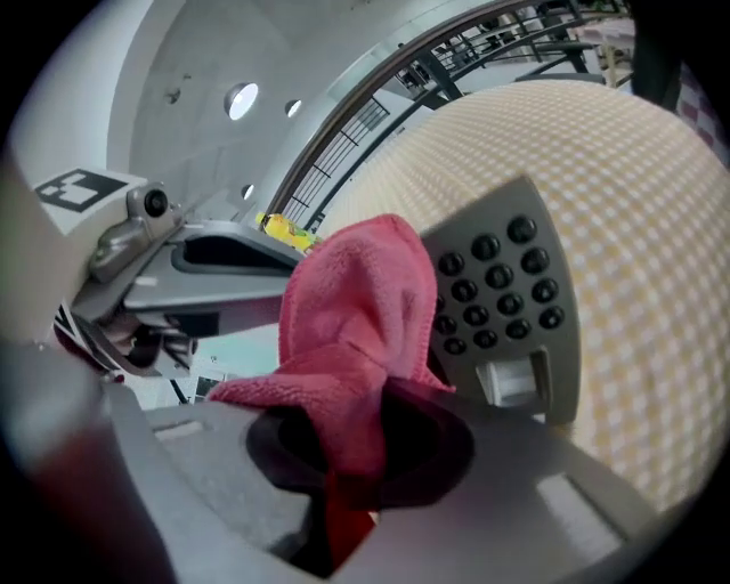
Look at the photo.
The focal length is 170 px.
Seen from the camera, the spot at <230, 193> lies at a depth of 4.3 metres.
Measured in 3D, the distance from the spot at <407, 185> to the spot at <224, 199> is 6.4 metres.
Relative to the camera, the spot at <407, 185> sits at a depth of 0.3 metres.
